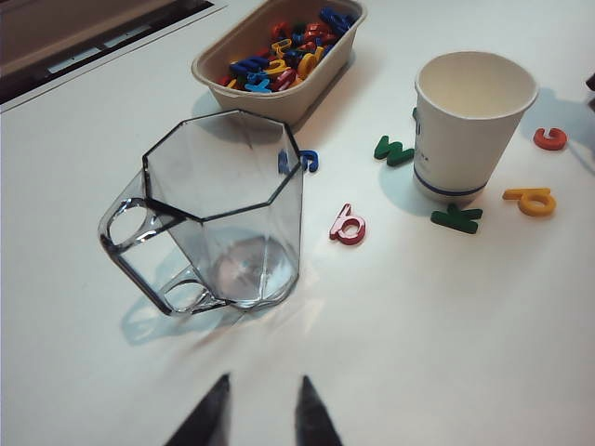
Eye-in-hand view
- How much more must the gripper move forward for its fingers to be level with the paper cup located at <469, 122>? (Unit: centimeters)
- Something like 18 centimeters.
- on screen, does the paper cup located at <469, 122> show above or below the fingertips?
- The paper cup located at <469, 122> appears above the fingertips in the photo.
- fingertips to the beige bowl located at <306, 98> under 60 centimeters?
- yes
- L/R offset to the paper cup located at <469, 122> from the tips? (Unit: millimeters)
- 103 millimeters to the right, more or less.
